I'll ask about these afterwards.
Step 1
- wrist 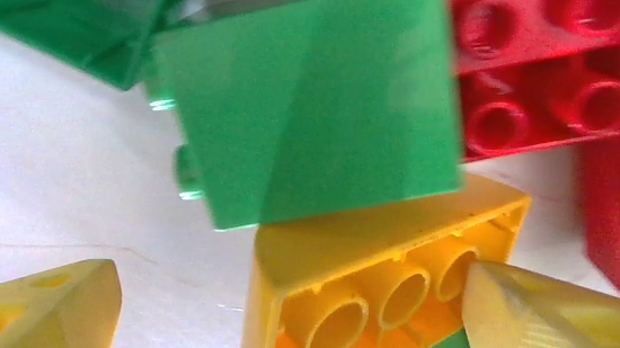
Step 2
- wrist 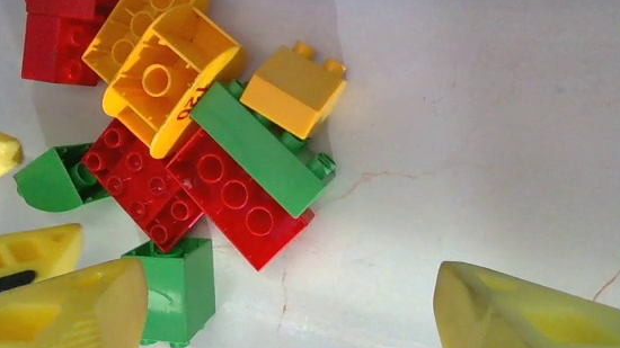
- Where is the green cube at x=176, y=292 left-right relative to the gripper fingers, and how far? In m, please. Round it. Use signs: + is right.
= -0.05
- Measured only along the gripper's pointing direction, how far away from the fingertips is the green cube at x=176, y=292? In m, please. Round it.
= 0.07
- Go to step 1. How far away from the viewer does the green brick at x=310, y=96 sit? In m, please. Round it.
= 0.06
